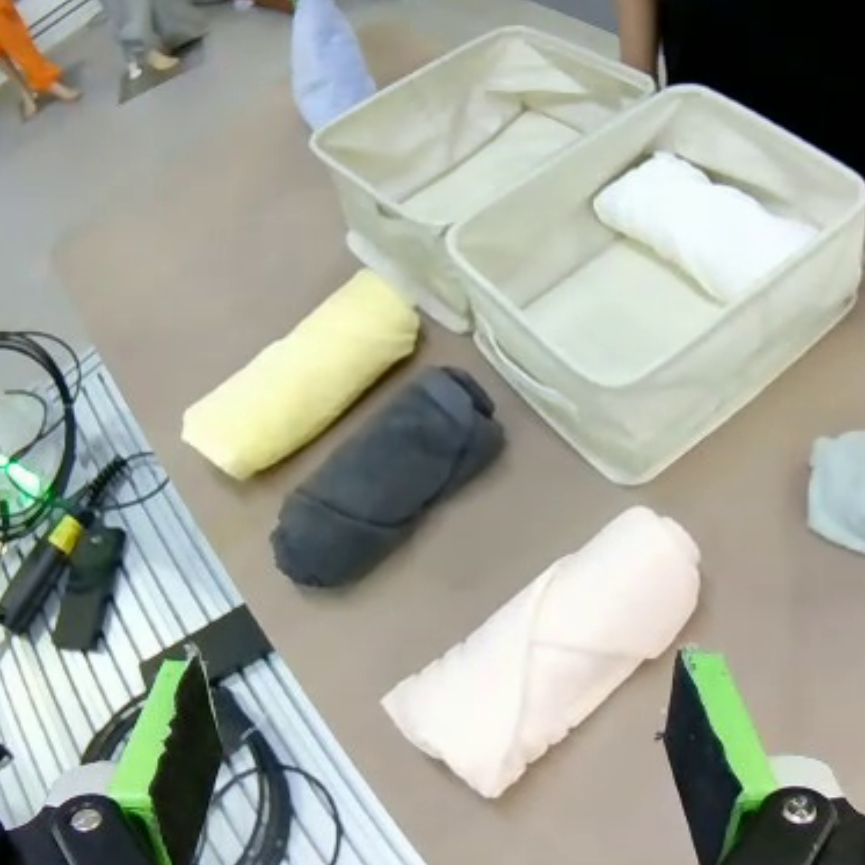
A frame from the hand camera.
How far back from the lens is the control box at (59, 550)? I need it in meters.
0.918 meters

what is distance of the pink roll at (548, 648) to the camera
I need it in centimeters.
51.4 centimeters

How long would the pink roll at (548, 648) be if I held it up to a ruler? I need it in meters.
0.220 meters

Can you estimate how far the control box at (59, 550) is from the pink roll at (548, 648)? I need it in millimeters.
664 millimeters

